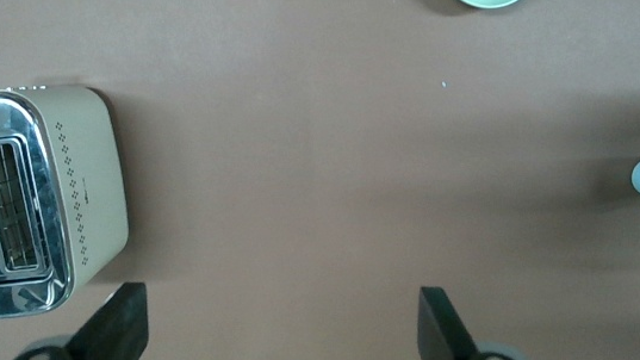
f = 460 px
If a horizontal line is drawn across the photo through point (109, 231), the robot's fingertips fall below it.
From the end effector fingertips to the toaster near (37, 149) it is 0.427 m.
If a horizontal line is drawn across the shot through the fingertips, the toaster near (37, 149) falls above it.
